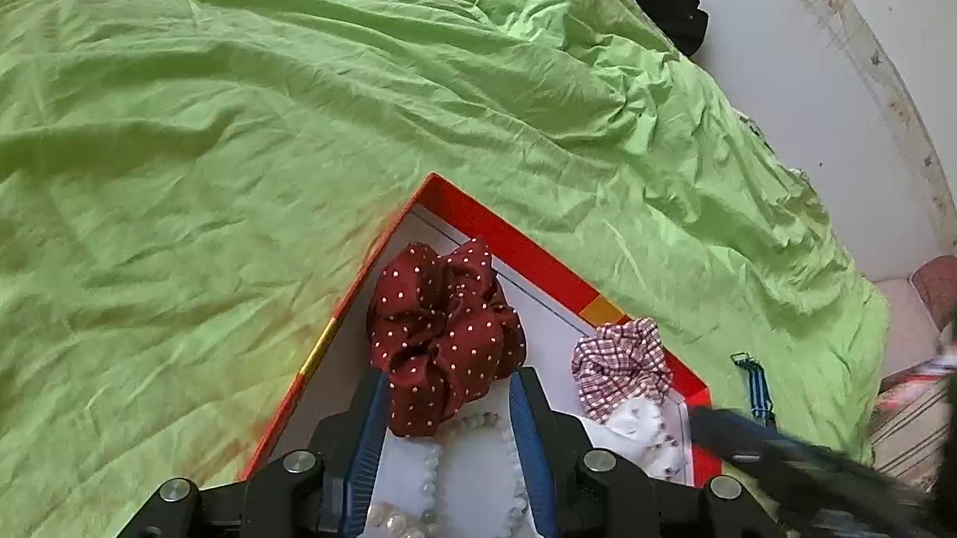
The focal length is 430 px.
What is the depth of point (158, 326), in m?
0.13
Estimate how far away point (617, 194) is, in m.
0.45
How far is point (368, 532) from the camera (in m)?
0.12
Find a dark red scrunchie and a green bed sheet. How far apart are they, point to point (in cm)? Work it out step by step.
Dark red scrunchie: at (444, 330), depth ~ 15.9 cm
Green bed sheet: at (151, 167), depth ~ 15.4 cm
Gap across the image ~ 15.0 cm
Depth gap = 15.9 - 15.4 = 0.5 cm
Total distance = sqrt(gap across the image**2 + depth gap**2) = sqrt(15.0**2 + 0.5**2) = 15.0 cm
